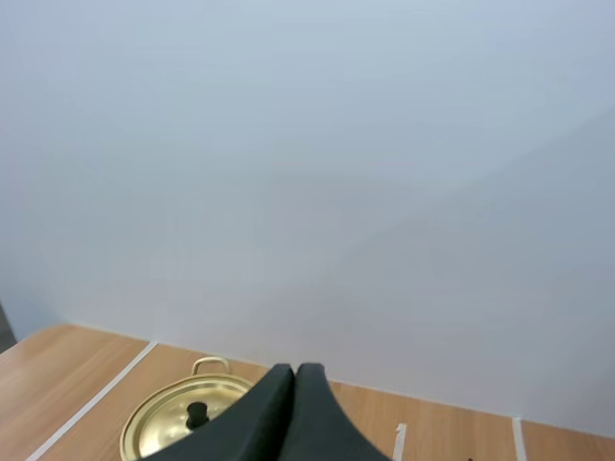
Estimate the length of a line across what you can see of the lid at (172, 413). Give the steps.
Real size ≈ 15.1 cm
Edge pixels: (121, 453), (229, 371)
Apparent size = sqrt((229 - 121)^2 + (453 - 371)^2) = 136 px
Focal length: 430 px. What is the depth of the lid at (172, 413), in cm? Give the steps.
Distance from the camera = focal length * real size / apparent size = 430 * 15.1 / 136 = 47.7 cm
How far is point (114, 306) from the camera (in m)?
0.756
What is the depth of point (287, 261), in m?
0.615
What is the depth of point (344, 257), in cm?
58.7
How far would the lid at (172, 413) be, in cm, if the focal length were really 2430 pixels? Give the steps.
Distance from the camera = focal length * real size / apparent size = 2430 * 15.1 / 136 = 269.8 cm
